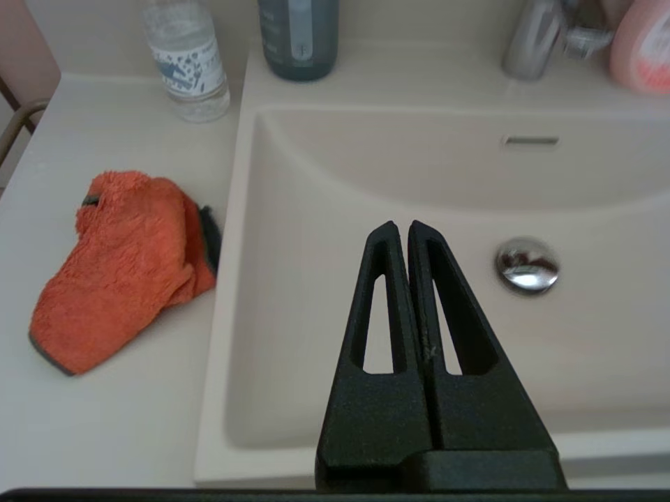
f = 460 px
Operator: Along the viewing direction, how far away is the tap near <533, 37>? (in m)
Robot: 0.456 meters.
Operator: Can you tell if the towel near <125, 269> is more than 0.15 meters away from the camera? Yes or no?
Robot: Yes.
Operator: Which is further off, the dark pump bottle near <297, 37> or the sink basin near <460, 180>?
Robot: The sink basin.
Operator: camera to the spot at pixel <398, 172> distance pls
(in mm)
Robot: 496 millimeters.
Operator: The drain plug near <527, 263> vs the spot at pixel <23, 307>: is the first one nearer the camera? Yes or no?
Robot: No.
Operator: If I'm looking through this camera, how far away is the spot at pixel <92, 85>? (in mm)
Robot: 544 millimeters.
